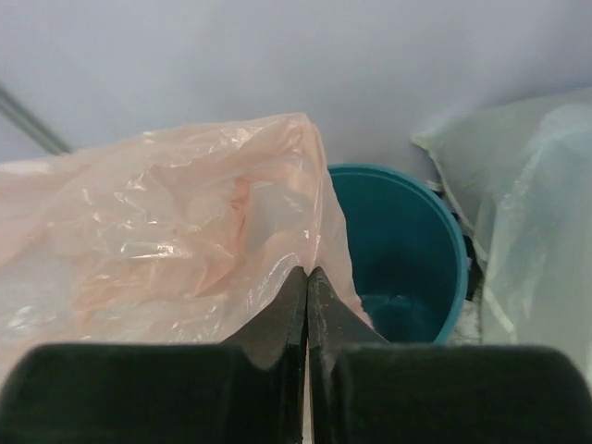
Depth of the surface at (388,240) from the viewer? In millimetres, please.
Depth: 496 mm.
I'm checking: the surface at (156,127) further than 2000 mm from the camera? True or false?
false
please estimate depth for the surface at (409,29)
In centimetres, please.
I'd say 49.1 cm.
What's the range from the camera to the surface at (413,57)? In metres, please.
It's about 0.524 m away.
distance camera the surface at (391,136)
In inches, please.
Roughly 25.6 in from the viewpoint.
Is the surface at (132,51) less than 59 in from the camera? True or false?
true
